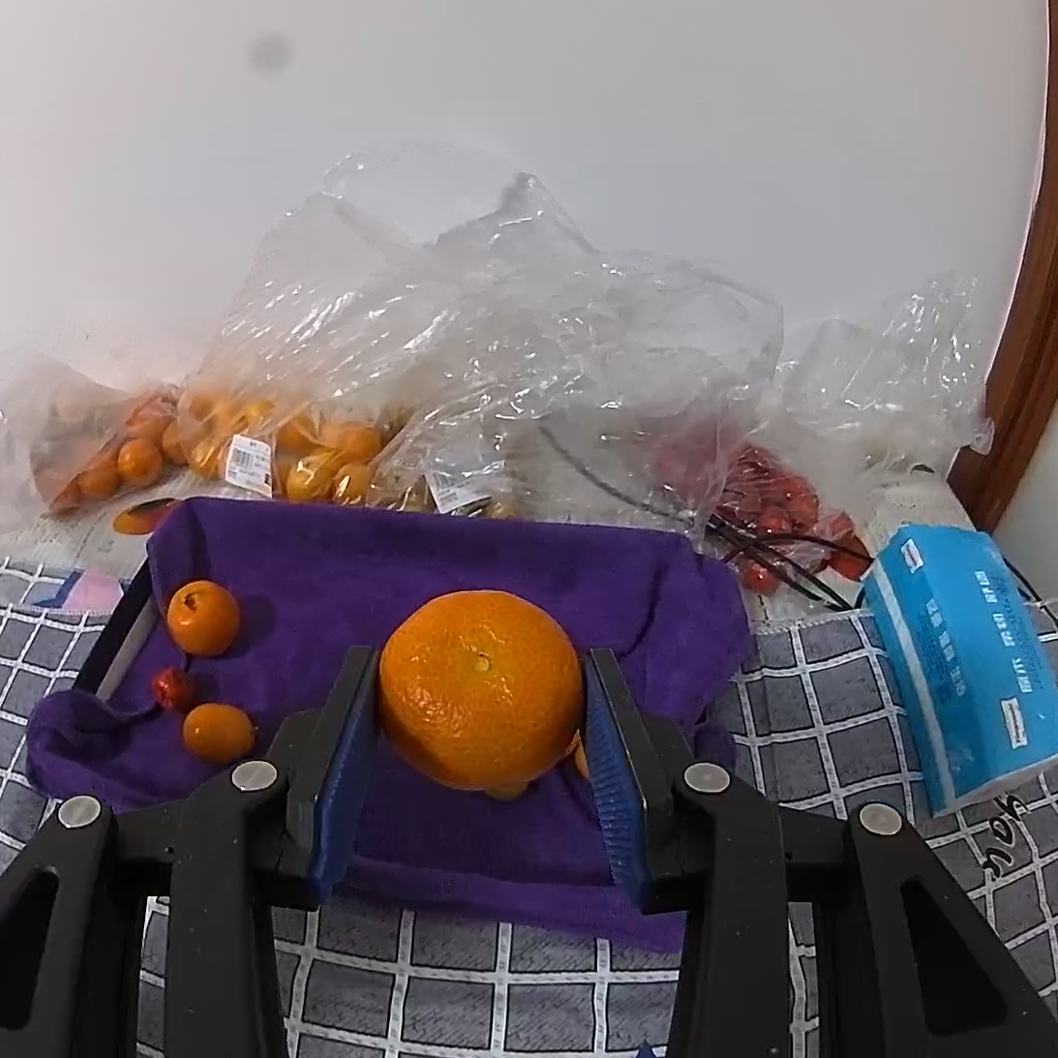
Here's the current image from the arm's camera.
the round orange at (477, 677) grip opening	37mm.
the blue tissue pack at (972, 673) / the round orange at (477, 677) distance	265mm.
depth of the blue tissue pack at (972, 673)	208mm.
